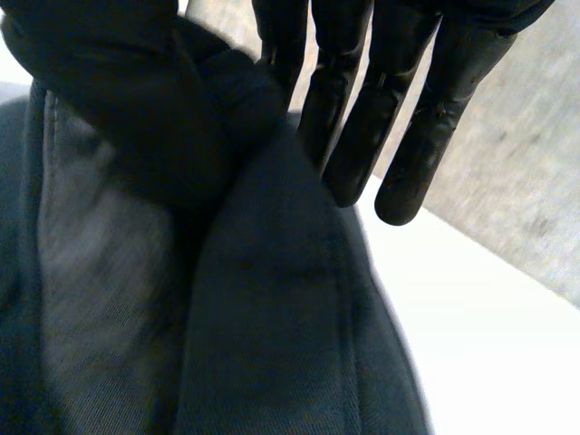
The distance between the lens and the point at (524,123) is 48.7 cm.
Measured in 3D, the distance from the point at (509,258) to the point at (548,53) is 28.4 cm.
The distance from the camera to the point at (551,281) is 50.1 cm.
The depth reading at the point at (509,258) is 52.5 cm.
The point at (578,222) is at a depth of 47.3 cm.
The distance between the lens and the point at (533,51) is 46.9 cm.
